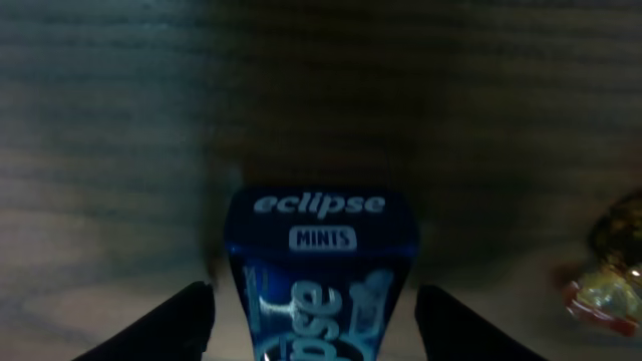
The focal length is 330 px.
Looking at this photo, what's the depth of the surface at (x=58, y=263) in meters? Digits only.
0.096
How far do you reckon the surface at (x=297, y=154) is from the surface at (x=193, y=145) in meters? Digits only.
0.024
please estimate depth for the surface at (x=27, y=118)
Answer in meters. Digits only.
0.071
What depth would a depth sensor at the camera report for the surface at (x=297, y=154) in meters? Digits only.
0.078
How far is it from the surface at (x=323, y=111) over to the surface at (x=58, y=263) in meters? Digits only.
0.091
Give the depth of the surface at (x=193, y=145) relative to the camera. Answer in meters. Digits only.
0.076
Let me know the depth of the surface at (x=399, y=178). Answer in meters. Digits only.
0.082
